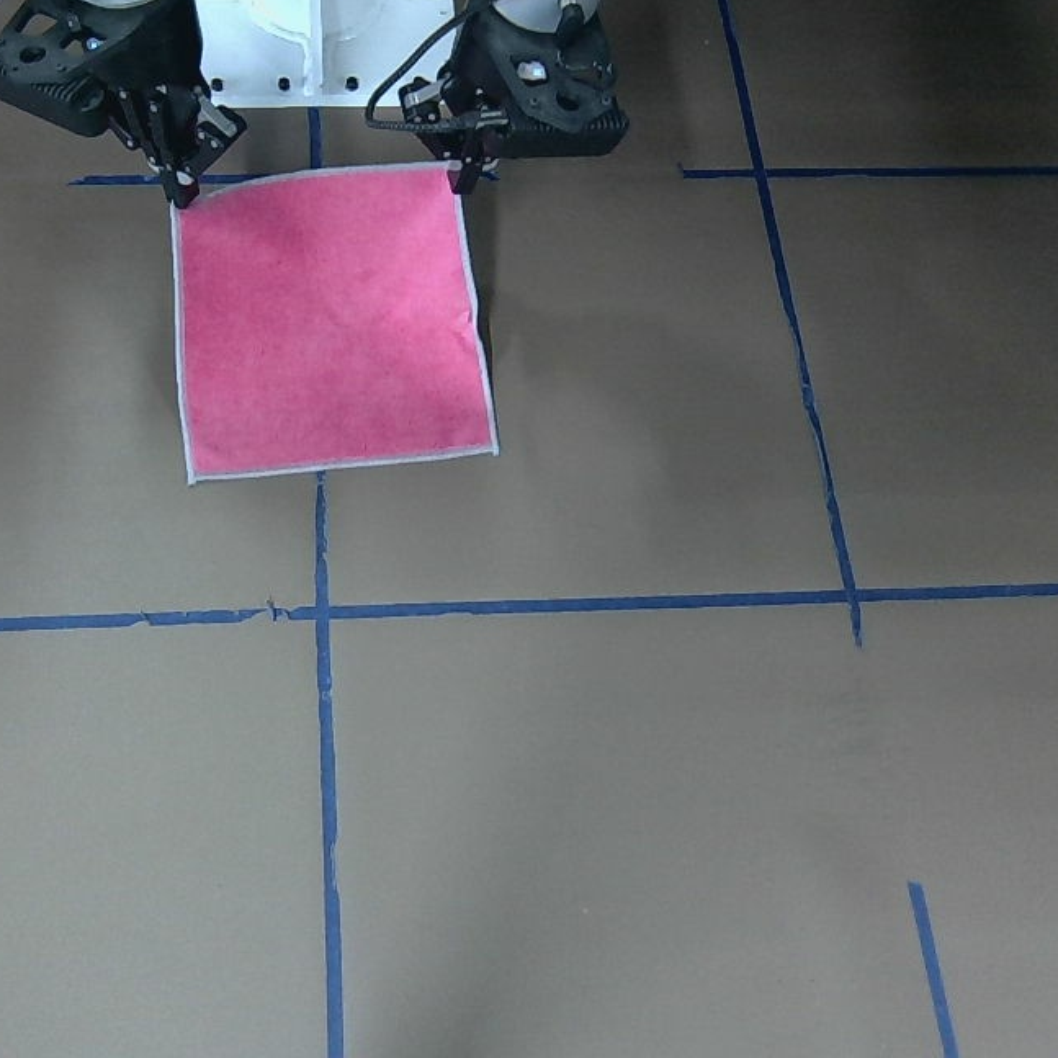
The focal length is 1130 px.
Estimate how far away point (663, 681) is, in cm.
82.2
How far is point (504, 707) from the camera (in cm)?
80.8
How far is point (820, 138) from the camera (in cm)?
104.1
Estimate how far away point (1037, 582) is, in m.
0.871
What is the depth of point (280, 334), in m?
0.907
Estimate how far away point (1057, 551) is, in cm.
88.1
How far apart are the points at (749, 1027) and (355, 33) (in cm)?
86.8
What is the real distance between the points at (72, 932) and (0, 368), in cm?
43.4
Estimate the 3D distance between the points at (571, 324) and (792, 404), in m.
0.191
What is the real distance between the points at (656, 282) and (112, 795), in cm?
60.1
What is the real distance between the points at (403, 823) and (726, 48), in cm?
77.4
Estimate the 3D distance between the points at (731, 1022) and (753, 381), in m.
0.481
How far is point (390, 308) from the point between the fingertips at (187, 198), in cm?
18.4
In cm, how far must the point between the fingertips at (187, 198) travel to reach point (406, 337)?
20.5
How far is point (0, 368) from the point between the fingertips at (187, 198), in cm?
21.7
